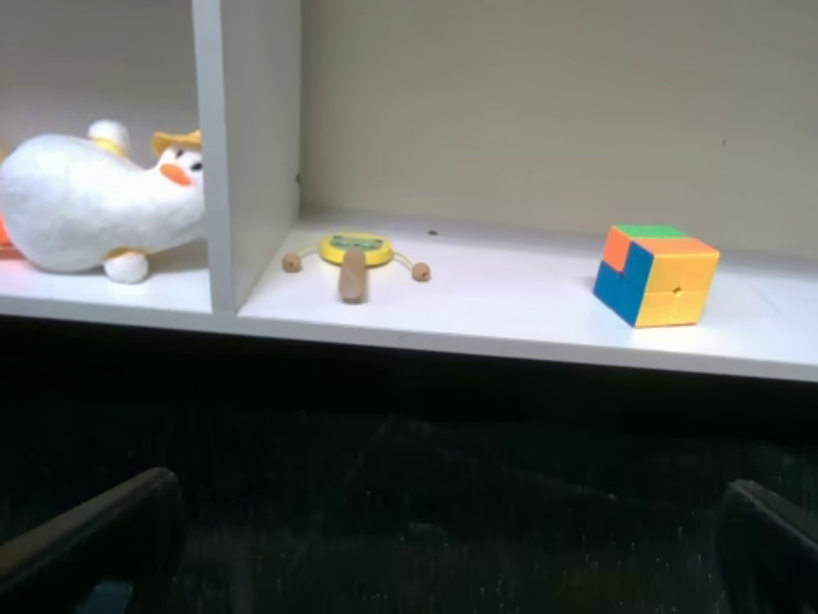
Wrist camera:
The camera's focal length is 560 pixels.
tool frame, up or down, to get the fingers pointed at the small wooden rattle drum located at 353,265 down
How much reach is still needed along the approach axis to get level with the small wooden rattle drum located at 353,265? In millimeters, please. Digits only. 280
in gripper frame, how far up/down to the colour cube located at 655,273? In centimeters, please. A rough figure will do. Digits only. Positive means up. -7
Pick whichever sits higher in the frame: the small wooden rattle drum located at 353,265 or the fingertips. the small wooden rattle drum located at 353,265
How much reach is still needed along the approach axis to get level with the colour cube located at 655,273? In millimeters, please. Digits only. 249
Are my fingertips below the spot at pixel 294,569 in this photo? no
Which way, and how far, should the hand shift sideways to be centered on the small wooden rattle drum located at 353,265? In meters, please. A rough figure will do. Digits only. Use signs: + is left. 0.07
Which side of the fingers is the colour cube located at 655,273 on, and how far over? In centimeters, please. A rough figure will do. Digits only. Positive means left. -12
